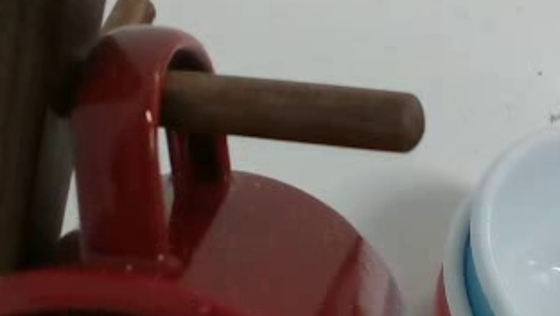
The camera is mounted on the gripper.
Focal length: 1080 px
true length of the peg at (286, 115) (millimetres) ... 43
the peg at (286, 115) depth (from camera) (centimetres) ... 17.1
